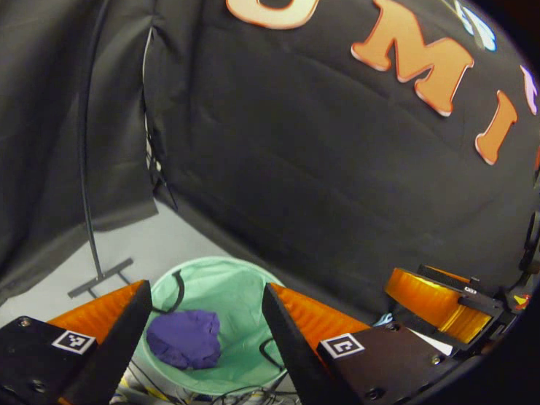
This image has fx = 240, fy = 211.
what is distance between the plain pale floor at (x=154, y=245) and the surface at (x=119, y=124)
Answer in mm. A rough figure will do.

599

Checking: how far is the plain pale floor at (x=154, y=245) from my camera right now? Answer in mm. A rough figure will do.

907

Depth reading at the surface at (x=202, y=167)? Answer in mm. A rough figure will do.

911

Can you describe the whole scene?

A gripper with orange fingers is held above a light green bin that has a crumpled purple cloth inside. Behind it hangs a dark cloth backdrop with large orange letters near the top. Part of a pale floor shows at the left, and a second orange and black device is at the right.

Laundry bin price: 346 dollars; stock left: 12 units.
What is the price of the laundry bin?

346 dollars

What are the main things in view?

Gripper fingers, bin, cloth, dark backdrop, letters, floor, black stand

